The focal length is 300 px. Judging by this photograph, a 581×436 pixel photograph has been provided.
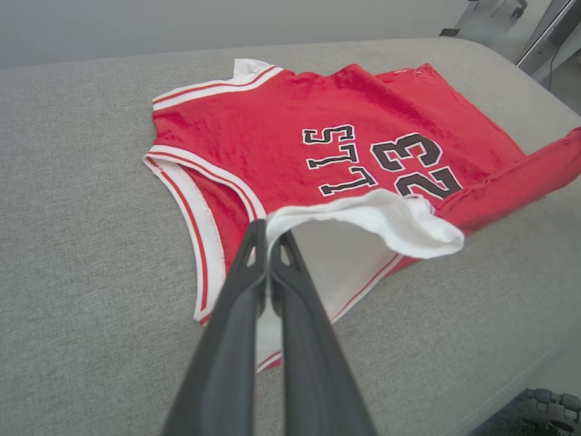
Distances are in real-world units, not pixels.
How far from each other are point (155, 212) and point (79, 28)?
19.65 inches

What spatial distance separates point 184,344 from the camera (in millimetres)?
199

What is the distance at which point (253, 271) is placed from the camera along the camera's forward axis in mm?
81

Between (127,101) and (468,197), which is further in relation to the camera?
(127,101)

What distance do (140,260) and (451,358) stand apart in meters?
0.262

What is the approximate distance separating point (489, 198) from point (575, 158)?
11.5 centimetres

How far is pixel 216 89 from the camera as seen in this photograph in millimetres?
296

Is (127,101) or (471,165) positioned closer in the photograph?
(127,101)

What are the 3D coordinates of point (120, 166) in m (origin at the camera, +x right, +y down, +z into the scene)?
(-0.154, -0.047, 0.250)

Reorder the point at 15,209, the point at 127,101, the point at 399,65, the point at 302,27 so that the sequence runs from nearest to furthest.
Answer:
1. the point at 15,209
2. the point at 127,101
3. the point at 399,65
4. the point at 302,27

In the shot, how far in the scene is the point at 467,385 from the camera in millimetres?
251

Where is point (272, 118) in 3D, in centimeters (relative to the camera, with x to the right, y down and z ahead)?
(-1.9, -10.6, 31.2)

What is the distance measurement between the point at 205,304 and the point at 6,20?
0.618 meters

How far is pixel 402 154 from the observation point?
0.341 m

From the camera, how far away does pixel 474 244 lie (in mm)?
309

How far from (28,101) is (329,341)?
0.380m

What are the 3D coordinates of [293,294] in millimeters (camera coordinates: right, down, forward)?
(1, 19, 75)

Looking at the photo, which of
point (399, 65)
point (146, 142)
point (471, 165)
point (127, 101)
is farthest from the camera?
point (399, 65)

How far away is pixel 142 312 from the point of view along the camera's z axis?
0.200 metres

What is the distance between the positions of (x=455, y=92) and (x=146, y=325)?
0.491m

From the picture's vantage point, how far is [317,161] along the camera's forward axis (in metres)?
0.302

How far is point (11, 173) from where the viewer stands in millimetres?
223
